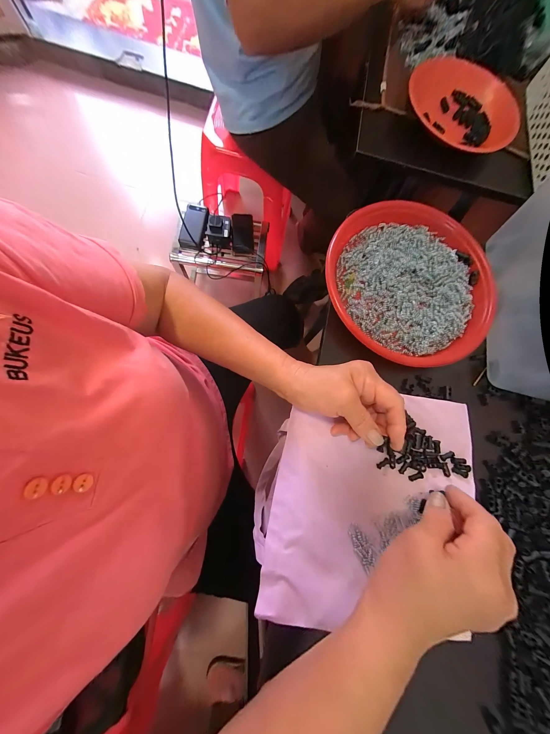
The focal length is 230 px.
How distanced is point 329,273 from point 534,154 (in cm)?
45.9

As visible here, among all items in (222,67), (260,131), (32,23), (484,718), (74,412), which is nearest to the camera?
(74,412)

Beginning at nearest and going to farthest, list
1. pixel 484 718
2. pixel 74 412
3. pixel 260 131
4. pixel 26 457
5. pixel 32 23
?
pixel 26 457
pixel 74 412
pixel 484 718
pixel 260 131
pixel 32 23

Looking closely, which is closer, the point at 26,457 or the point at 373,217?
the point at 26,457

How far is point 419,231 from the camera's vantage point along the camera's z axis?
0.348 metres

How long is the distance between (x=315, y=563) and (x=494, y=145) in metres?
0.664

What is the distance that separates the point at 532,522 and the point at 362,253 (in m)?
0.388

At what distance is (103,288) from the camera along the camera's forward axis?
0.212m

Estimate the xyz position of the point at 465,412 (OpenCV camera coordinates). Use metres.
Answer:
(0.248, 0.059, 0.304)

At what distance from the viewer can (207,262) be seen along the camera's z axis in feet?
2.591

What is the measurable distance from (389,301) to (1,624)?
0.432 meters

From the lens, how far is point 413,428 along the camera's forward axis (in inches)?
11.64

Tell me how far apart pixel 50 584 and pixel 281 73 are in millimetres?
891

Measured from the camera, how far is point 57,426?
0.154m

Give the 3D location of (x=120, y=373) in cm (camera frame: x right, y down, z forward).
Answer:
(-13.0, 0.6, 19.6)

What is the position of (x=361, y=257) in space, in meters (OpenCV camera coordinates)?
(0.124, -0.157, 0.333)

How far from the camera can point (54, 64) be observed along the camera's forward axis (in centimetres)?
118.5

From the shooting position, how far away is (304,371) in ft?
0.819

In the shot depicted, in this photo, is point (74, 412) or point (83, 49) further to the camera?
point (83, 49)

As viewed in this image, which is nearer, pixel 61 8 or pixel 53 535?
pixel 53 535

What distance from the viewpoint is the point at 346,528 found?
265mm

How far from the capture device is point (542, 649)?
0.815 feet

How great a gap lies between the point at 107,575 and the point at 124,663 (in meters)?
0.563
